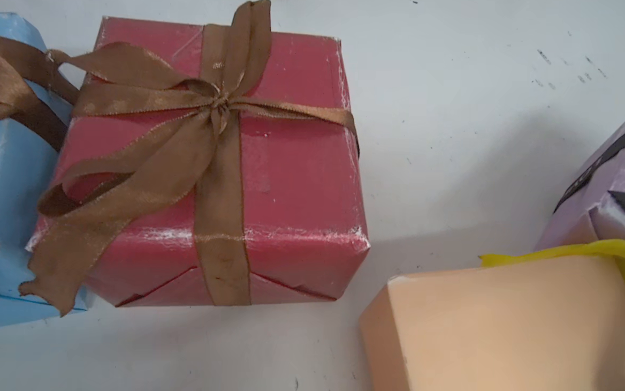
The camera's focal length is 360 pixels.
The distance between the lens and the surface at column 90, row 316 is 19.6 cm.
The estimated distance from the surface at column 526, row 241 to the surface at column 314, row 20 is 27.5 cm.
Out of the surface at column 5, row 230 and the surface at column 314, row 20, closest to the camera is the surface at column 5, row 230.
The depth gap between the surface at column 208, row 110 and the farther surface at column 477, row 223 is 9.0 cm.
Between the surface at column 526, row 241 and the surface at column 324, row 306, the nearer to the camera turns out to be the surface at column 324, row 306.
